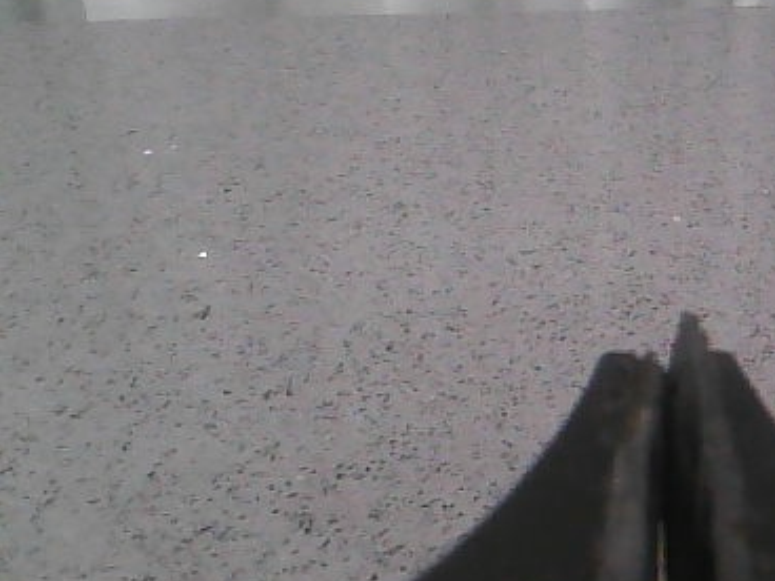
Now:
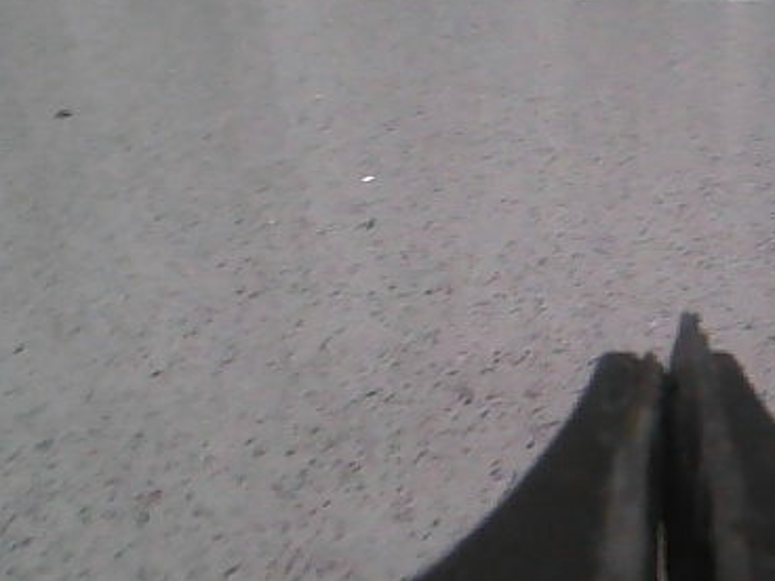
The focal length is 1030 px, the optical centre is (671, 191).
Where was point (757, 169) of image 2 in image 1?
[615, 214]
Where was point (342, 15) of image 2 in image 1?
[177, 43]
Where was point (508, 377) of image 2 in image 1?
[358, 489]
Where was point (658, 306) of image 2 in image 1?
[513, 388]
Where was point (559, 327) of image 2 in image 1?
[411, 422]
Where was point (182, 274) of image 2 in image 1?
[5, 388]
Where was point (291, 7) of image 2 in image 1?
[121, 35]
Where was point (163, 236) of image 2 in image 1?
out of view
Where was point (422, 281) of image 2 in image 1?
[267, 376]
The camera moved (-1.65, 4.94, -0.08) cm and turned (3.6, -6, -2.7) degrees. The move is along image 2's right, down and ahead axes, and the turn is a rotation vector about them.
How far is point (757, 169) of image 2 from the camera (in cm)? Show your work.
Match in image 1: (615, 214)
Lens distortion: small
Without the rotation = (615, 214) rotated by (-3.6, 6, 2.7) degrees = (720, 279)
Parallax in y = 279 - 169 = 110 px
Pixels from centre = 279 - 191 = 88 px
Depth = (focal length · move down - pixels from centre · move ahead) / parallax = (1030 · 4.94 - 88 · (-0.08)) / 110 = (5088.2 - (-7.04)) / 110 = 5095.24 / 110 = 46.3 cm
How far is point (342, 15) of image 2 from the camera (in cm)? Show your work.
Match in image 1: (177, 43)
Lens distortion: small
Without the rotation = (177, 43) rotated by (-3.6, 6, 2.7) degrees = (312, 94)
Parallax in y = 94 - 15 = 79 px
Pixels from centre = 94 - 191 = -97 px
Depth = (focal length · move down - pixels from centre · move ahead) / parallax = (1030 · 4.94 - (-97) · (-0.08)) / 79 = (5088.2 - 7.76) / 79 = 5080.44 / 79 = 64.3 cm
